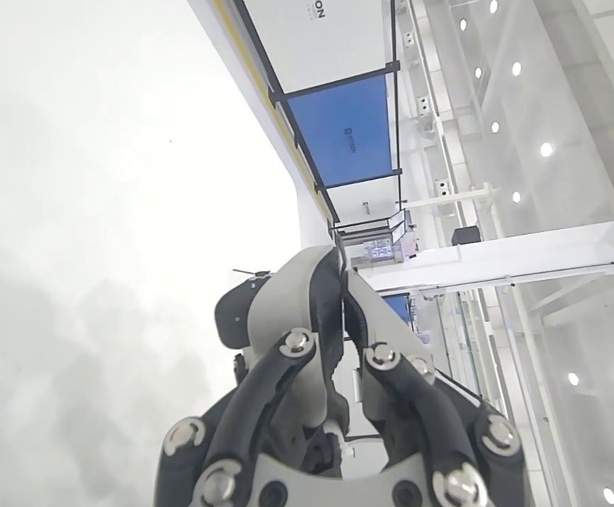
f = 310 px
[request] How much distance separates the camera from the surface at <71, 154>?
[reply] approximately 22.7 centimeters
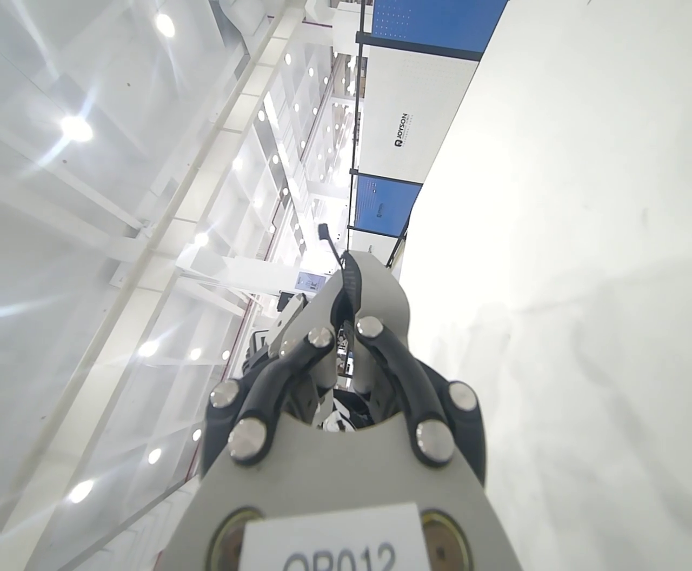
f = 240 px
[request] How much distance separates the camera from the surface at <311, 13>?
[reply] approximately 424.3 centimeters
